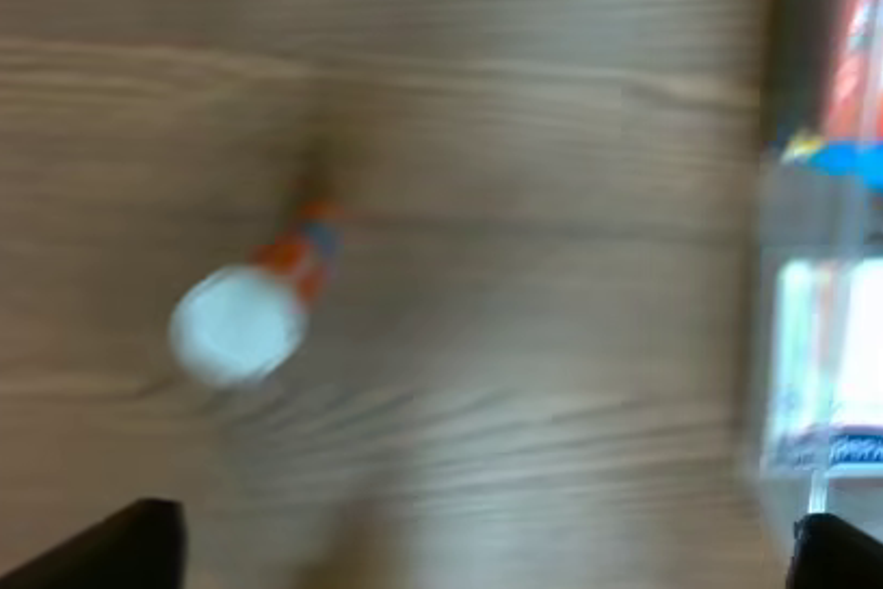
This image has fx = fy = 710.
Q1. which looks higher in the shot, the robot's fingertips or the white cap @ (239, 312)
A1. the white cap @ (239, 312)

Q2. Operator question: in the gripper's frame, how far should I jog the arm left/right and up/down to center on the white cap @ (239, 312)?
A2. left by 7.4 cm and down by 2.7 cm

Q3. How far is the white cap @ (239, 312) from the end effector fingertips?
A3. about 14.0 cm

